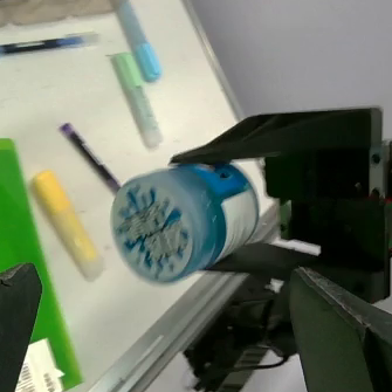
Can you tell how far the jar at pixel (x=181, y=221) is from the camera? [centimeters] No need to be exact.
24 cm.
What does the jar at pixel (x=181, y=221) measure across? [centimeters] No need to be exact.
6 cm.
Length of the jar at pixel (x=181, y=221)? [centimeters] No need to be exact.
9 cm.
